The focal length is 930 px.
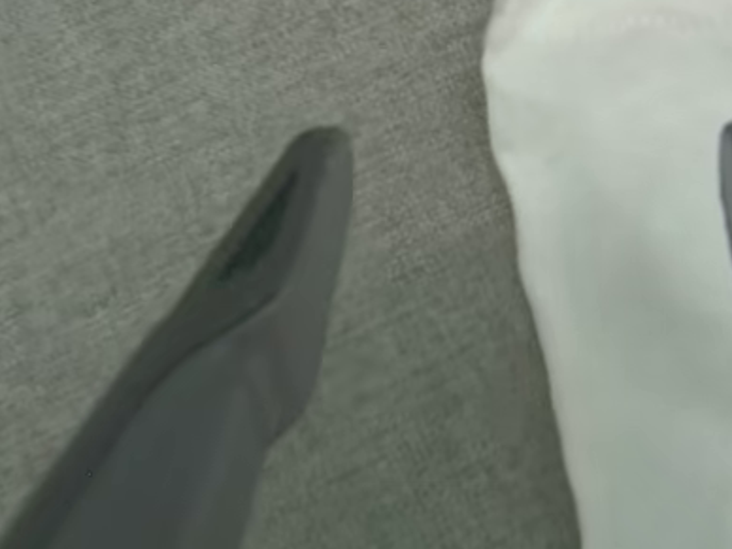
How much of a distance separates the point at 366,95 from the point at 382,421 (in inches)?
1.83

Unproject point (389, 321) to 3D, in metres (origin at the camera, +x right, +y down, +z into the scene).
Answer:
(0.004, 0.006, 0.136)

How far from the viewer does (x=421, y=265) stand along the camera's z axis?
13.5cm

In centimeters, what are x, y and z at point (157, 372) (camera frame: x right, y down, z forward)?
(-1.7, 0.8, 8.1)

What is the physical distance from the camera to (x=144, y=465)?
0.249 feet

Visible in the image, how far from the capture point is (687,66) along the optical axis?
0.124m

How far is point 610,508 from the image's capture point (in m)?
0.132

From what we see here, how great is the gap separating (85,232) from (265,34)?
0.128 ft

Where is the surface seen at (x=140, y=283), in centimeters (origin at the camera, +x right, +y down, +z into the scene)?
(-3.2, 0.1, 14.2)

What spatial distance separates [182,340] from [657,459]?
74 millimetres

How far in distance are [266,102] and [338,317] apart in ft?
0.109

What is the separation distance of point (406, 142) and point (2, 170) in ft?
0.199

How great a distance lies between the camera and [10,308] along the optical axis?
0.146 meters

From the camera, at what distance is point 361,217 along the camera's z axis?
13.6cm

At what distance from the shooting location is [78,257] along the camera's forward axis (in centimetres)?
14.4

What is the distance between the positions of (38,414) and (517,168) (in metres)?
0.077

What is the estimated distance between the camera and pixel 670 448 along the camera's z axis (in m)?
0.128

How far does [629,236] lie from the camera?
128mm
